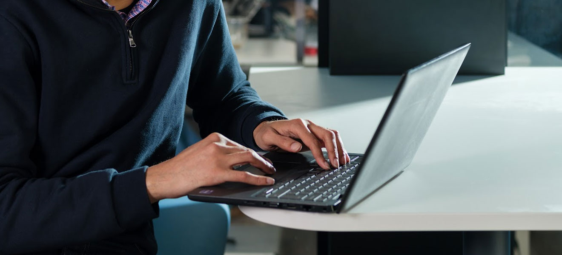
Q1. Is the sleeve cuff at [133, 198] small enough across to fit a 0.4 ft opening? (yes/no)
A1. Yes.

